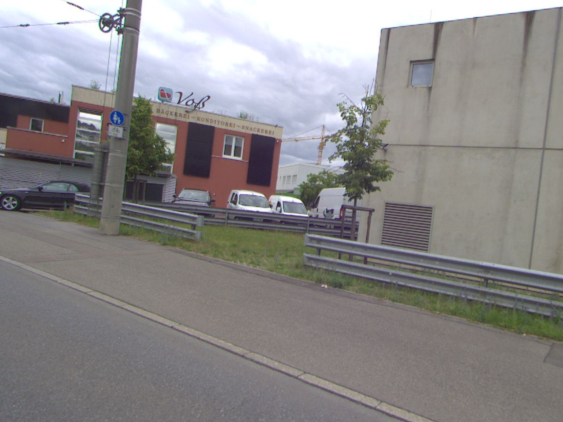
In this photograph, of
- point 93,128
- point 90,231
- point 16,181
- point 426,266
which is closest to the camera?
point 426,266

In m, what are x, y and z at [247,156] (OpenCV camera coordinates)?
(-2.34, -3.76, 31.83)

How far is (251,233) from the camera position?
18.7m

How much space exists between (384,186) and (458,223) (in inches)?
103

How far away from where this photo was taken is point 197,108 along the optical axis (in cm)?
3069

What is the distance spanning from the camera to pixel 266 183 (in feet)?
106

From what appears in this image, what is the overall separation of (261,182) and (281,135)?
3729 mm

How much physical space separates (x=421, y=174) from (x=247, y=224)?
392 inches

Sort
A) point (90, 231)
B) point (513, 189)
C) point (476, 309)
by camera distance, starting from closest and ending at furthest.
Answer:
point (476, 309) → point (513, 189) → point (90, 231)

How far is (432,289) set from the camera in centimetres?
835

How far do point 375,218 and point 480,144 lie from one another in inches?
151

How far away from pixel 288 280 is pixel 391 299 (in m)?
2.23

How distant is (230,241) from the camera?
1474cm

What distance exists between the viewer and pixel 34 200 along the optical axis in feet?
62.8

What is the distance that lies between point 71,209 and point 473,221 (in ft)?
51.0

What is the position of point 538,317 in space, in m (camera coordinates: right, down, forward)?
(4.42, 1.77, 6.97)

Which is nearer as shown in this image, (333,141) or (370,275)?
(370,275)

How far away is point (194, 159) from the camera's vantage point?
101 ft

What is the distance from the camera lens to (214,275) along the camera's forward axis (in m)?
8.91

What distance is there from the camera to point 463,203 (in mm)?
12014

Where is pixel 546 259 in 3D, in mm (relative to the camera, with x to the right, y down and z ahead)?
(6965, 1239, 10647)

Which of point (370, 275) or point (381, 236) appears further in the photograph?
point (381, 236)
